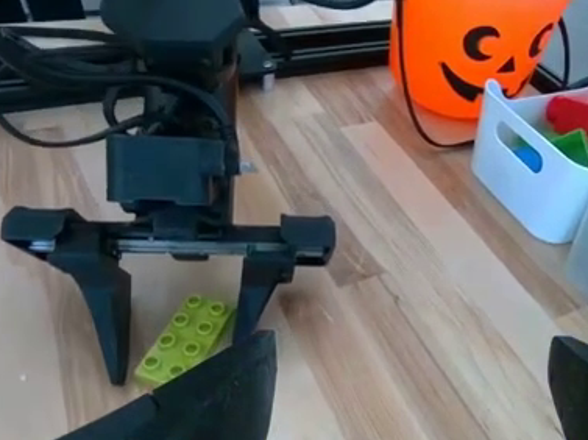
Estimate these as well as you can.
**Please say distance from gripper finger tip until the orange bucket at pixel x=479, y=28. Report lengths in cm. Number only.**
41.5

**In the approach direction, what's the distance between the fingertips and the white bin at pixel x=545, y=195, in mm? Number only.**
293

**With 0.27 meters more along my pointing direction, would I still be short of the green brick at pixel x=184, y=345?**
No.

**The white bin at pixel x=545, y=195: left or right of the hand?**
right

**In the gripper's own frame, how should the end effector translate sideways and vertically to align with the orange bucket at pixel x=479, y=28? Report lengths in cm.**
8.7 right; 9.5 up

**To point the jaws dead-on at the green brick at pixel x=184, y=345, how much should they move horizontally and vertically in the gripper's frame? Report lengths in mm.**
119 left; 94 down

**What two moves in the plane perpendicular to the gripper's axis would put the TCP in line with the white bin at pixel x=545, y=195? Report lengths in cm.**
12.7 right; 3.1 down

